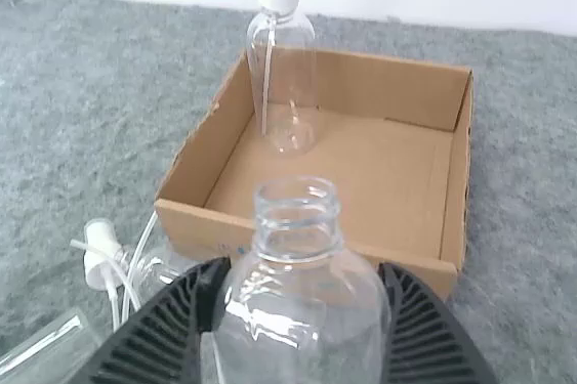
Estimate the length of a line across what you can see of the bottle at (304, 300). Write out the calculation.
True span ≈ 4.1 cm
Endpoints: (217, 300), (386, 300)
Span in the image = 386 - 217 = 169 px
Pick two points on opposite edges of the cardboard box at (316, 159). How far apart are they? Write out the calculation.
True span ≈ 16.3 cm
Endpoints: (188, 137), (467, 185)
Span in the image = sqrt((467 - 188)^2 + (185 - 137)^2) = 283 px
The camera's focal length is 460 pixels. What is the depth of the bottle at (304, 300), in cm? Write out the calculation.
Distance = focal length * true span / span in the image = 460 * 4.1 / 169 = 11.2 cm
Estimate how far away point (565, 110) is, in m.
0.363
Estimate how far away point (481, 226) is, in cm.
29.5
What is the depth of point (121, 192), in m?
0.318
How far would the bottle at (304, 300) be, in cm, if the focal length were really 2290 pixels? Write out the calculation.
Distance = focal length * true span / span in the image = 2290 * 4.1 / 169 = 55.6 cm
